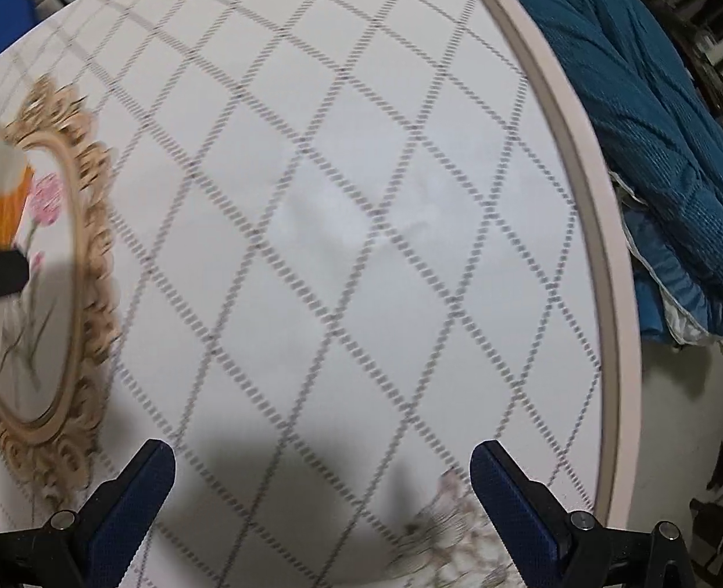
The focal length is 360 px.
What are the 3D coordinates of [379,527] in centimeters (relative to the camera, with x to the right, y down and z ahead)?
(1.4, 13.8, 18.1)

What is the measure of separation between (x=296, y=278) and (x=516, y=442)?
16.4 cm

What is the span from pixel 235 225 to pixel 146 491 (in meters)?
0.150

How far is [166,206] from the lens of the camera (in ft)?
0.625

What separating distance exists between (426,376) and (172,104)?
0.241m

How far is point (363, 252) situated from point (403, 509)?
0.495 ft

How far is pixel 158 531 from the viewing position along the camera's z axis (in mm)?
170

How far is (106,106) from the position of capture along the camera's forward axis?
0.637 feet

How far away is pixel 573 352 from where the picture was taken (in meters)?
0.200

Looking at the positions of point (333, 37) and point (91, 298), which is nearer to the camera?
point (91, 298)

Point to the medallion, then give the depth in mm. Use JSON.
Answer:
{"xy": [57, 306], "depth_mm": 179}

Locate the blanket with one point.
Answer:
(673, 149)

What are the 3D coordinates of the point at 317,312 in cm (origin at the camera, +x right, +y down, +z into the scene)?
(-2.4, 1.0, 19.1)

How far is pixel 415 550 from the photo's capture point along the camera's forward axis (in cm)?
18.1

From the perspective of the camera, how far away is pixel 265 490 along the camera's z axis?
0.179 meters

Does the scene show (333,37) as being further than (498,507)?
Yes

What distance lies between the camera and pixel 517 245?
203 millimetres

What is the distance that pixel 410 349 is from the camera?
0.193 m

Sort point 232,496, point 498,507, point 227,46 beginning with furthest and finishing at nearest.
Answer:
point 227,46, point 232,496, point 498,507
